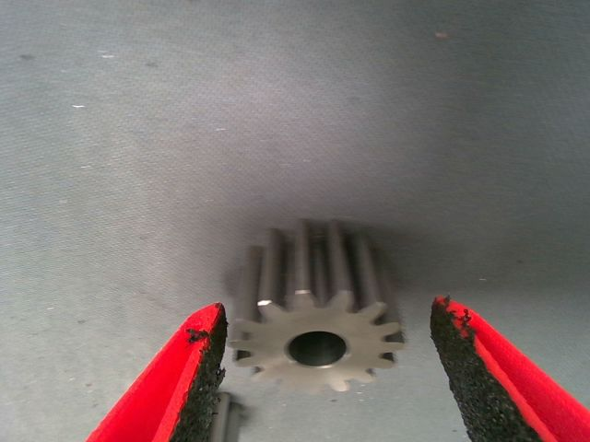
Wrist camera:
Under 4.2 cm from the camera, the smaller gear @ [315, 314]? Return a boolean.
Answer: False
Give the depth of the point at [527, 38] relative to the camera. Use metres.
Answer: About 0.070 m
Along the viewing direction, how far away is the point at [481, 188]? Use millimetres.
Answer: About 90 mm
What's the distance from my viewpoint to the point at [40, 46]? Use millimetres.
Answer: About 69 mm
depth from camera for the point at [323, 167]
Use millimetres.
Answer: About 85 mm
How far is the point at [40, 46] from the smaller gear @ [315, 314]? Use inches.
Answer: About 3.1 in
